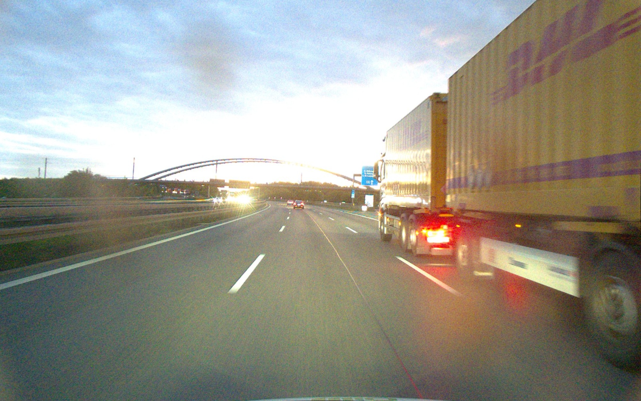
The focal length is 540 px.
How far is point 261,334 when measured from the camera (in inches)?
243

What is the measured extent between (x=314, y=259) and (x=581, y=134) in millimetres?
9260

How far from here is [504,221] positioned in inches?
339

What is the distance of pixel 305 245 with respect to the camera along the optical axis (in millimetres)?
18643

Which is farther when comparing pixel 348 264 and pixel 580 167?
pixel 348 264

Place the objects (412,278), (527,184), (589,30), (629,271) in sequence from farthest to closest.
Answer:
(412,278), (527,184), (589,30), (629,271)

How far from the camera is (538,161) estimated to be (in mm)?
6879

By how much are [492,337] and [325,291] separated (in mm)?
3568

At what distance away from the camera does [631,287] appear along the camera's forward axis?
4.99 meters

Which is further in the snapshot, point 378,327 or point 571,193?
point 378,327

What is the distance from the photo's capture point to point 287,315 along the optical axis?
7287 millimetres

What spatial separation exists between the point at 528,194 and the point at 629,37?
2.63 m

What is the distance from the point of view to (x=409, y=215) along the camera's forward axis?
52.3 ft

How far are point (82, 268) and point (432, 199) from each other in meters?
7.97

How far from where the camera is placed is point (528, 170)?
7.19 meters

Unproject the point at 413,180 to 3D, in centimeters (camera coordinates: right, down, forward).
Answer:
(246, -44, 1507)

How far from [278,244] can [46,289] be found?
1008 cm

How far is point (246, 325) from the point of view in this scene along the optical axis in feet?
21.7

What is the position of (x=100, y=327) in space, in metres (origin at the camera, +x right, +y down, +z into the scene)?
(-2.63, 1.45, 6.30)

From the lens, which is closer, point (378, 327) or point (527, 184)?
point (378, 327)

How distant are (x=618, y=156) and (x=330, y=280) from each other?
20.4ft

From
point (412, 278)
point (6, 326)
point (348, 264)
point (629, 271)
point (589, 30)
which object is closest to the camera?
point (629, 271)

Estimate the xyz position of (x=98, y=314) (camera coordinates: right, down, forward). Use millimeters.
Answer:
(-2944, 1451, 6982)
